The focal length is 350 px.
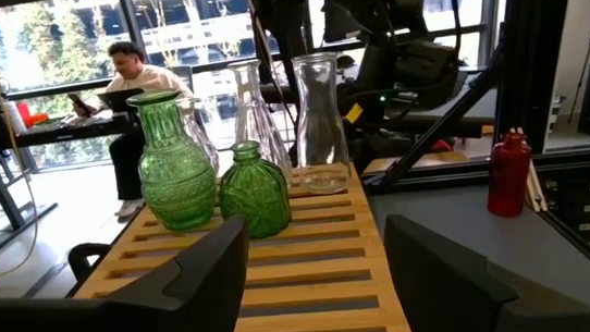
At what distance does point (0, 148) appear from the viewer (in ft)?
6.42

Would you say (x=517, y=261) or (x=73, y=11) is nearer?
(x=517, y=261)

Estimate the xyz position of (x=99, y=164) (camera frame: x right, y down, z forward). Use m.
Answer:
(-1.986, -0.011, 3.492)

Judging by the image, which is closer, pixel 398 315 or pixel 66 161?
pixel 398 315

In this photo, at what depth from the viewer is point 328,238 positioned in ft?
1.03

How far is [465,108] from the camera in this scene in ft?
2.10

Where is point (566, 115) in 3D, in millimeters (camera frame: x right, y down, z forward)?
(2472, -456, 3267)

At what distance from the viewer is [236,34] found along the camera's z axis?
3074mm

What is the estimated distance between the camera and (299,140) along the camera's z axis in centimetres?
39.2

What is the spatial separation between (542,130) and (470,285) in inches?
91.23

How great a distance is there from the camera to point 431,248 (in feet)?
0.26

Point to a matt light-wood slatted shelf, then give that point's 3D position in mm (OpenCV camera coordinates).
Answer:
[291,284], at (-3, 89, 265)

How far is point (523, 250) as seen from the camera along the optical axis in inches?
20.05

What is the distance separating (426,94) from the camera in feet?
1.54

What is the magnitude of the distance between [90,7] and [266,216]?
3.43 m

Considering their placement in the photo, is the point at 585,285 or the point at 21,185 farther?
the point at 21,185

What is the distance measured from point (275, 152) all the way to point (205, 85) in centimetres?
302.5

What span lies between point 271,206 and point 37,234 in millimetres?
2825
